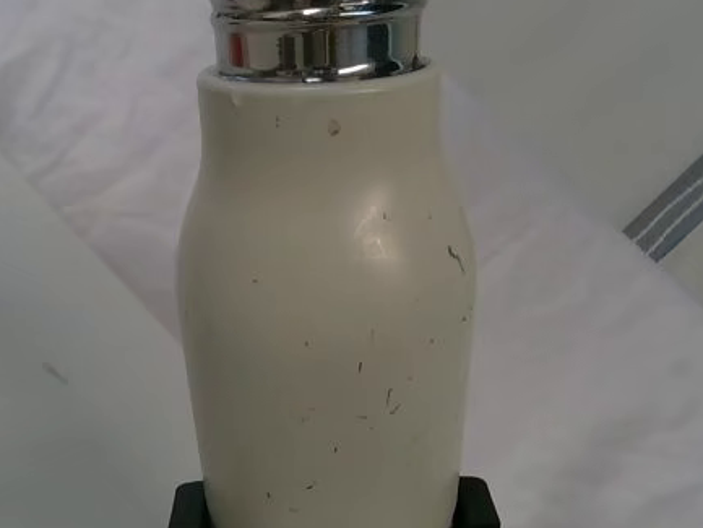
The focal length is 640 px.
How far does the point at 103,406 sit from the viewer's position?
0.361m

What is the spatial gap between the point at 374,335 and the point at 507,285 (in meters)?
0.432

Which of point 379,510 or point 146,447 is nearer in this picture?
point 379,510

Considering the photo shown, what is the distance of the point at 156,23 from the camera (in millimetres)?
580

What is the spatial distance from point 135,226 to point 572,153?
18.21 inches

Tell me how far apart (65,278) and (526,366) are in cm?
36.7

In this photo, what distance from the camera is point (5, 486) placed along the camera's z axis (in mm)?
260

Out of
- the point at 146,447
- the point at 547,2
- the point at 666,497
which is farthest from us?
the point at 547,2

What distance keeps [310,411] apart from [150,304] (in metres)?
0.489

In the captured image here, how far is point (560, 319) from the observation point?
0.525 m

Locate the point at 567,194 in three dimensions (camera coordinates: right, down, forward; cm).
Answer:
(17.2, -5.5, 52.9)

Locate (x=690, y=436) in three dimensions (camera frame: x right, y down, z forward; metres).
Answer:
(0.265, 0.135, 0.511)

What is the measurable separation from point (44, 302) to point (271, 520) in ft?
1.071

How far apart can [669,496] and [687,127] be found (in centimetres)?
38.7

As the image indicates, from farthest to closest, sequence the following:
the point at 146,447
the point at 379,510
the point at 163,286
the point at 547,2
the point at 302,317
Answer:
the point at 547,2 → the point at 163,286 → the point at 146,447 → the point at 379,510 → the point at 302,317

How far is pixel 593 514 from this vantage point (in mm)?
522

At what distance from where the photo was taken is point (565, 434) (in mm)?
525

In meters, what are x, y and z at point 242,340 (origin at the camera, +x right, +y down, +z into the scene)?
(-0.020, 0.014, 0.119)

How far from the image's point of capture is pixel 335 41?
0.105 meters

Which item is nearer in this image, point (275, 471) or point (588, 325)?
point (275, 471)

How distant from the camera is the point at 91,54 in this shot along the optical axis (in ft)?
1.935

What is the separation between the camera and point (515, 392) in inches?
20.89
